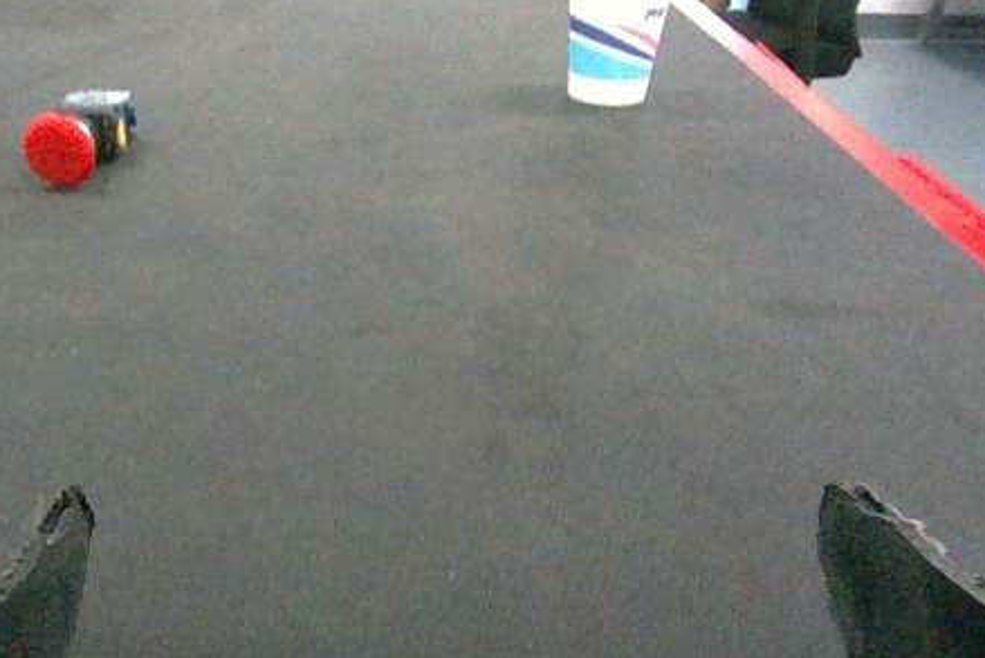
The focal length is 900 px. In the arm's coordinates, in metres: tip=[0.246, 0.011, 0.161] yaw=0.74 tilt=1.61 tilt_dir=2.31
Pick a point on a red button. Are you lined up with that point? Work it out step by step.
Red button: at (63, 147)
Going straight down, the gripper lands: below the image
Gap right in the image ~ -0.179 m
Gap up in the image ~ 0.395 m
Image right, in the arm's axes = (cos(yaw), sin(yaw)) = (cos(0.74), sin(0.74)) = (0.738, 0.674)
Image up, in the arm's axes = (-sin(yaw), cos(yaw)) = (-0.674, 0.738)
Move = gap right * image right + gap up * image up = -0.179 * (0.738, 0.674) + 0.395 * (-0.674, 0.738) = (-0.398, 0.171) m
New position = tip + move = (0.246, 0.011) + (-0.398, 0.171) = (-0.152, 0.182) m
Distance to move = sqrt((-0.398)**2 + 0.171**2) = 0.433 m
Lined up (within 0.02 m)? 0.433 >= 0.02, so no
